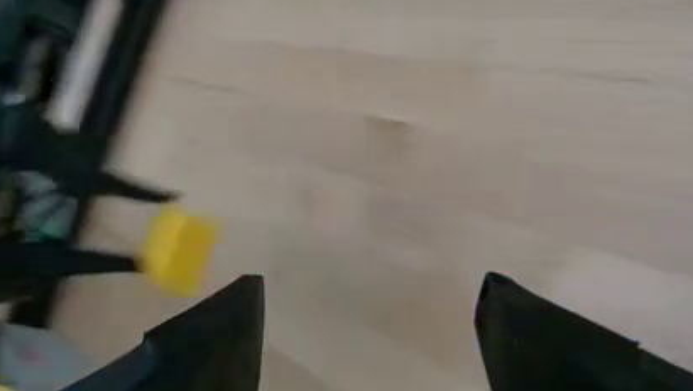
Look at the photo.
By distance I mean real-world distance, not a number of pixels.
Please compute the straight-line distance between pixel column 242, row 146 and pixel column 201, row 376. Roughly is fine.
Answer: Around 44 cm
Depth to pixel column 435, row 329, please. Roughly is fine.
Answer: Around 34 cm
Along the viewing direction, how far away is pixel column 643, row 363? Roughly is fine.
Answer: Around 7 cm
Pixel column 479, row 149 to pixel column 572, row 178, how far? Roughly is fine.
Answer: Around 6 cm
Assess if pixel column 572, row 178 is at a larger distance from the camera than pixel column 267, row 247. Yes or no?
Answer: No
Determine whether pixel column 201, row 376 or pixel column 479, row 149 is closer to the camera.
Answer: Pixel column 201, row 376
